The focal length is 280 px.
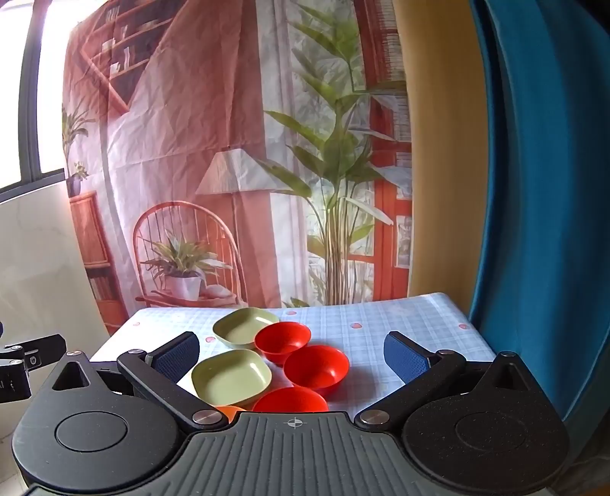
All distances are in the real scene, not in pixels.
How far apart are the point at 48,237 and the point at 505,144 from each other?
1.693 metres

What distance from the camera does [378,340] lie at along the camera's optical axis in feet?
1.947

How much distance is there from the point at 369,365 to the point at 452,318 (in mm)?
271

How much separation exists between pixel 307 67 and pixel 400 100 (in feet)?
0.854

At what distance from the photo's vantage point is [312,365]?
0.520 metres

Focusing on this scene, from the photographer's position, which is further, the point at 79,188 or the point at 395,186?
the point at 79,188

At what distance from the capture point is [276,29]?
0.588 metres

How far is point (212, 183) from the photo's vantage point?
0.779 meters

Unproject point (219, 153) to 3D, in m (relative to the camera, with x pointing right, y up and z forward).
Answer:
(-0.203, 0.315, 0.745)

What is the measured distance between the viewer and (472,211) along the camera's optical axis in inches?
27.94

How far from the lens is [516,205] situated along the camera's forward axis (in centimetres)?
52.9

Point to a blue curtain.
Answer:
(534,191)

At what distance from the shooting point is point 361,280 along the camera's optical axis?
0.808m

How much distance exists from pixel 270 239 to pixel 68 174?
89.3 cm

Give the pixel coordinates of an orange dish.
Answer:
(229, 411)

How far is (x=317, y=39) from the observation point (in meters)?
0.586

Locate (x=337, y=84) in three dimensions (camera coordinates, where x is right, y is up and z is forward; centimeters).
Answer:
(12.0, 47.3, 63.0)
